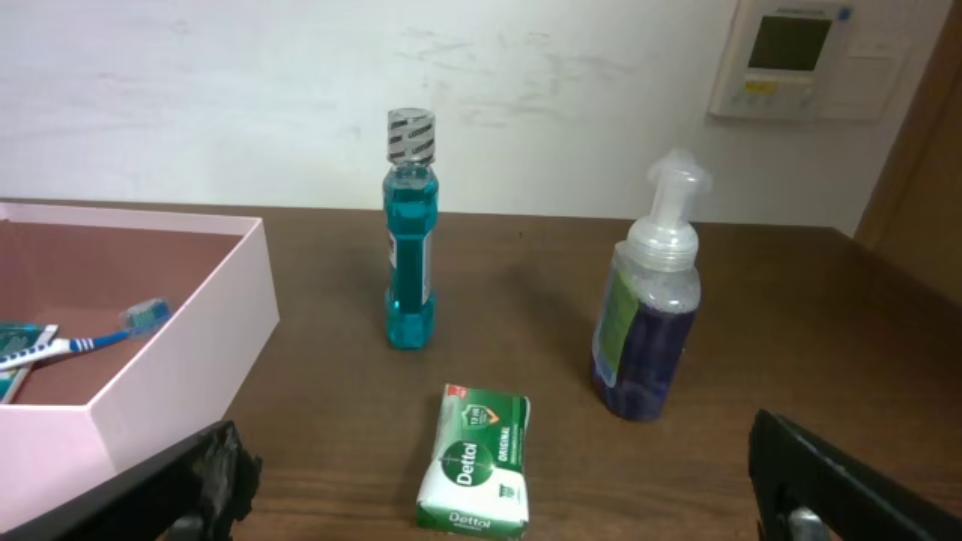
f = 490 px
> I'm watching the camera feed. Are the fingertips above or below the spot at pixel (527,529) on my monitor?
Above.
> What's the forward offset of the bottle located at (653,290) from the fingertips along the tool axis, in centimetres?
19.2 centimetres.
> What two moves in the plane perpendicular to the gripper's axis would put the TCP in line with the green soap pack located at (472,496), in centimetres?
0.3 centimetres to the left, then 13.3 centimetres down.
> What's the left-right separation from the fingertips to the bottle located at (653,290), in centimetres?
10.6 centimetres to the right.
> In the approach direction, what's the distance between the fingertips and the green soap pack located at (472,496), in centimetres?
10.2 centimetres.
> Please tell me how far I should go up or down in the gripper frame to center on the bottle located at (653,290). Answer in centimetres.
6.4 centimetres down.
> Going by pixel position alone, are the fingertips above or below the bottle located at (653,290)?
Below.
